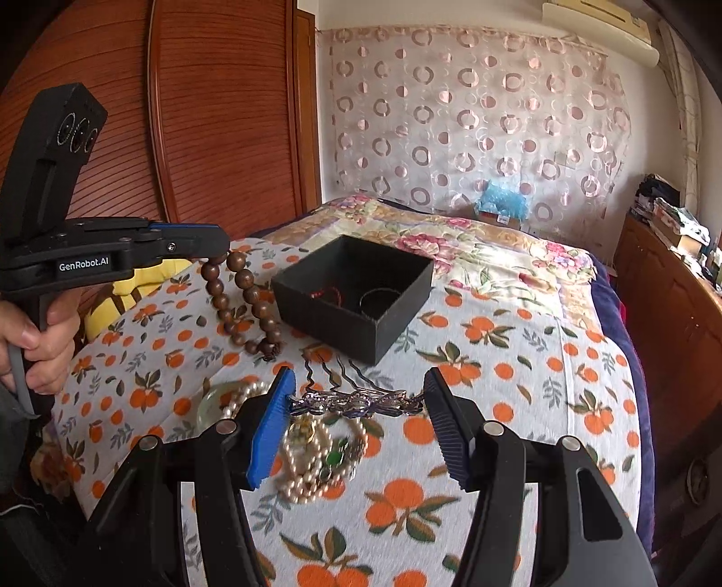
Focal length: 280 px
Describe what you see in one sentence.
In a bedroom, two grippers hold pieces of jewelry above a bed covered with an orange-patterned cloth, where an open black box and more jewelry lie.
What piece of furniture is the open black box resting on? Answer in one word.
Bed
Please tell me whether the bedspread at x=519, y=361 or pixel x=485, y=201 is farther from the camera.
Pixel x=485, y=201
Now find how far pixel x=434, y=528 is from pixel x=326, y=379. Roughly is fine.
16 cm
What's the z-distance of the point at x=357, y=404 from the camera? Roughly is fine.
11 cm
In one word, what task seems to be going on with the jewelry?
Sorting
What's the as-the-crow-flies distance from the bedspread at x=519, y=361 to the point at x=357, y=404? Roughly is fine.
22 cm
